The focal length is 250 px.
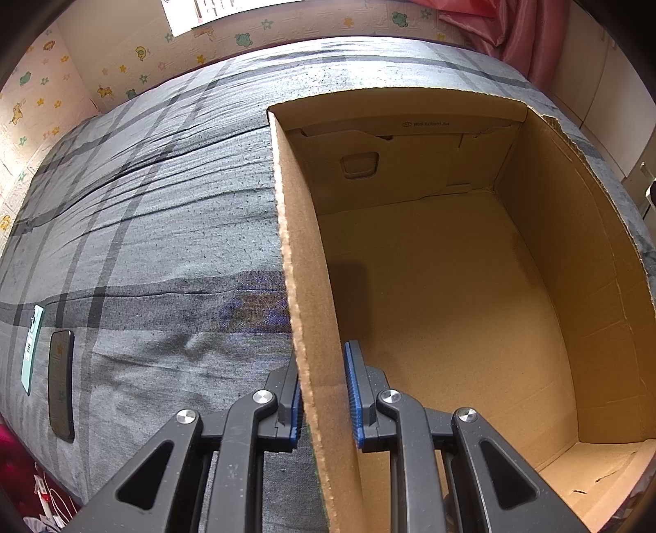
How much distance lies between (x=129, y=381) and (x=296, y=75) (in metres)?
0.597

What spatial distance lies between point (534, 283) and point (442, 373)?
4.95 inches

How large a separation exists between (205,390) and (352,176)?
20.5cm

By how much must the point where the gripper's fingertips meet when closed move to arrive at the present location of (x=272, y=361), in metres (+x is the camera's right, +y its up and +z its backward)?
(-0.037, -0.022, -0.047)

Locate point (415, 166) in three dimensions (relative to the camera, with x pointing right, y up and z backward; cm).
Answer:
(7.6, 9.6, -18.2)

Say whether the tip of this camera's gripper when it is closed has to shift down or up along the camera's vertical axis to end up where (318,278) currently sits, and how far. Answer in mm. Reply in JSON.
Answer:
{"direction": "up", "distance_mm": 37}

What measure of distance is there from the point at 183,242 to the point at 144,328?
99mm

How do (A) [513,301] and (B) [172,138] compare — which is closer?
(A) [513,301]

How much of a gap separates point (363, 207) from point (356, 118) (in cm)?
8.9

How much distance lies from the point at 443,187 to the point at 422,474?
0.230 meters

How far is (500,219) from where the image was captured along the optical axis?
0.656 ft

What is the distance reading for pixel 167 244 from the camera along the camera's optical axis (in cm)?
24.2

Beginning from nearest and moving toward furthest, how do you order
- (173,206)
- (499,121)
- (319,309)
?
(319,309), (499,121), (173,206)

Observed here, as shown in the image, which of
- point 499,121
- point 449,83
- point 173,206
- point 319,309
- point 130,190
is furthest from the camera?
point 449,83

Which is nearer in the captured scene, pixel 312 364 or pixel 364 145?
pixel 312 364

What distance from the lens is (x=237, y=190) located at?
26.1 centimetres

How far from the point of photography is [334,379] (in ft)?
0.289

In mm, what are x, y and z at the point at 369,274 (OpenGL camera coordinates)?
(36, 7, -195)

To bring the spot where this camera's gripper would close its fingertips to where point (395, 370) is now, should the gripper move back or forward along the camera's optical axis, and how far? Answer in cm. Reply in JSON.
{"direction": "forward", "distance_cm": 3.4}

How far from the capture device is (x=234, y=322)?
0.194 meters

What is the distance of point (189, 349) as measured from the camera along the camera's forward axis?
187 millimetres

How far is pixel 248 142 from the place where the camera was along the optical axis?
0.303 m

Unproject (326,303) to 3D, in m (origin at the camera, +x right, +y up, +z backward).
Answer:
(0.001, -0.009, -0.112)

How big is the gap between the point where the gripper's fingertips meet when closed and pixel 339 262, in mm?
89

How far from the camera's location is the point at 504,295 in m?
0.173

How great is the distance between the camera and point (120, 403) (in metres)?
0.166

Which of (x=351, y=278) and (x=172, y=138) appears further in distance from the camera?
(x=172, y=138)
